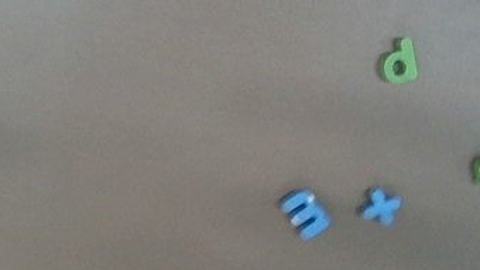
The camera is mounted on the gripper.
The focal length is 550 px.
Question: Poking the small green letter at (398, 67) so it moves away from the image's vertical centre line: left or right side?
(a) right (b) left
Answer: b

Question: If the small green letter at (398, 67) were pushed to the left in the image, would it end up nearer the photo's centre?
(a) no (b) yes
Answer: b

